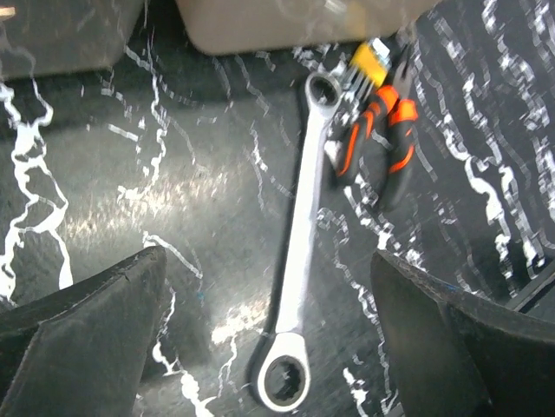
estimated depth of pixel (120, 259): 20.3 cm
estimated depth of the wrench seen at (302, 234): 25.1 cm
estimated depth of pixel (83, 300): 8.9 cm
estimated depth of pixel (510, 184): 37.9 cm
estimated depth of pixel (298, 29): 24.7 cm
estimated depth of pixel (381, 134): 31.0 cm
